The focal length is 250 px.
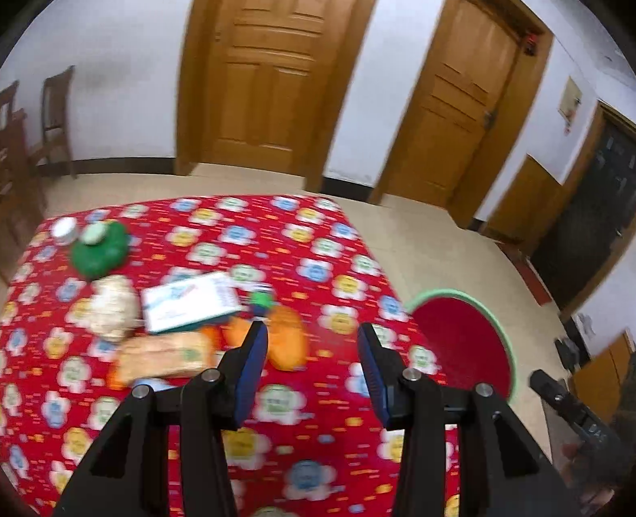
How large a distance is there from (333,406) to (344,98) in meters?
1.43

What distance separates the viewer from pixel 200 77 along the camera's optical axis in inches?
43.13

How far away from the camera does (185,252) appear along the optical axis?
27.2 centimetres

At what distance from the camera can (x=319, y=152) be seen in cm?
141.3

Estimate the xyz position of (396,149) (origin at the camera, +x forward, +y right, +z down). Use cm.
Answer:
(141.4, 49.4, -68.9)

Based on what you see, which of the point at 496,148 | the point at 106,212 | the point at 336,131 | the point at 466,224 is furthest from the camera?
the point at 466,224

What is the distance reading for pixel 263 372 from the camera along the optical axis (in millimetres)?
197

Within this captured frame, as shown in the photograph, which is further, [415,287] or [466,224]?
[466,224]

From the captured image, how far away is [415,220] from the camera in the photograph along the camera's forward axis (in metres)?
1.70

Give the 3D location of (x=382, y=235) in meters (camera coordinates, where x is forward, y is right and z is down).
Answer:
(1.452, 0.388, -0.136)

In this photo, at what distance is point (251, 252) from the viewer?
0.30 m

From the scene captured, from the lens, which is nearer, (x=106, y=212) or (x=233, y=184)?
(x=106, y=212)

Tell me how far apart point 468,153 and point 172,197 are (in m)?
2.20

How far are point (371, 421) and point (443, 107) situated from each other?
1.93 m

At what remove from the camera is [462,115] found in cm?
142.3

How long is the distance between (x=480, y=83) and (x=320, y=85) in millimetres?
1231

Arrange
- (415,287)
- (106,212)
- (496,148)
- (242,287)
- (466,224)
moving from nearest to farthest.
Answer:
(242,287)
(106,212)
(415,287)
(496,148)
(466,224)

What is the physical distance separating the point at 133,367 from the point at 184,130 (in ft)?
5.03

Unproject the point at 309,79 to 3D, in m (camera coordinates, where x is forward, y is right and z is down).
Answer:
(1.243, -0.048, -1.101)

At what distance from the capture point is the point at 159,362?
0.16m

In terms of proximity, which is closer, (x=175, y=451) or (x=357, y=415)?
(x=175, y=451)

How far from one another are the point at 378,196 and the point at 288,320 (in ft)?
5.21

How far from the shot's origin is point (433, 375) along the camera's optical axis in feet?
0.75
